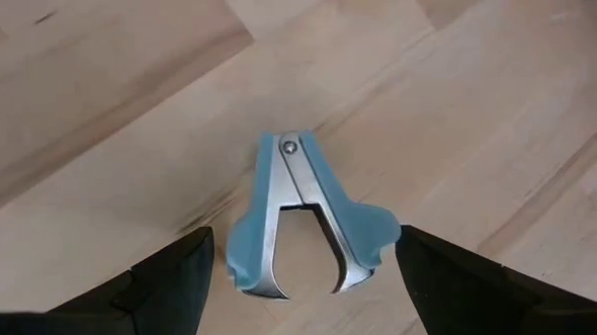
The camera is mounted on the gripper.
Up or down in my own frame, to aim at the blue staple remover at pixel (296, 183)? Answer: up
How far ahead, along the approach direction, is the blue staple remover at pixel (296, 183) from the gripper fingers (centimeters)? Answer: approximately 0.6 centimetres
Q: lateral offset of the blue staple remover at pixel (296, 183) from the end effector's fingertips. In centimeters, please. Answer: 0.4 centimetres to the left
